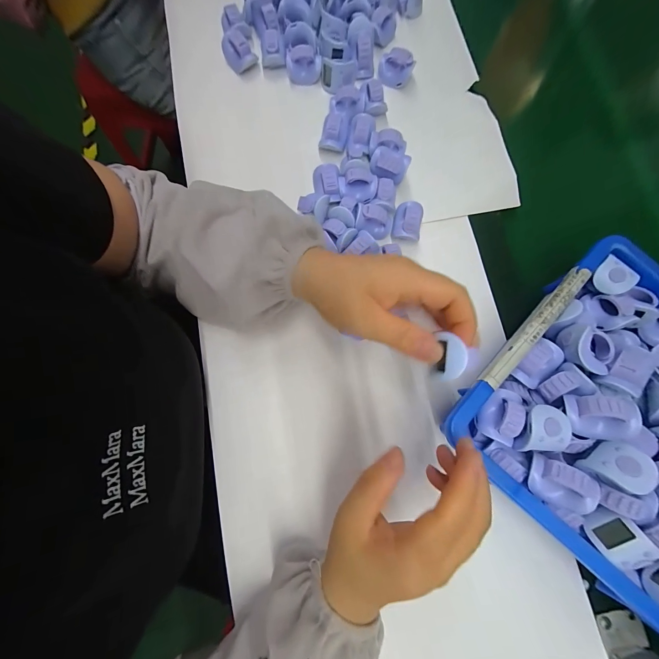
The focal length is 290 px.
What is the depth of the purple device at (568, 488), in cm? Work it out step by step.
Edges: (528, 473), (600, 499)
Real span ≈ 5.5 cm
Span in the image = √((600 − 528)² + (499 − 473)²) = 77 px
Depth = focal length × real span / span in the image = 290 × 5.5 / 77 = 20.7 cm
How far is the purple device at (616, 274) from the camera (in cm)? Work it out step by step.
Edges: (599, 265), (630, 289)
Real span ≈ 3.5 cm
Span in the image = √((630 − 599)² + (289 − 265)²) = 39 px
Depth = focal length × real span / span in the image = 290 × 3.5 / 39 = 26.0 cm
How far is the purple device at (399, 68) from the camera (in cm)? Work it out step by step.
Edges: (396, 47), (396, 88)
Real span ≈ 4.8 cm
Span in the image = 88 − 47 = 41 px
Depth = focal length × real span / span in the image = 290 × 4.8 / 41 = 34.0 cm
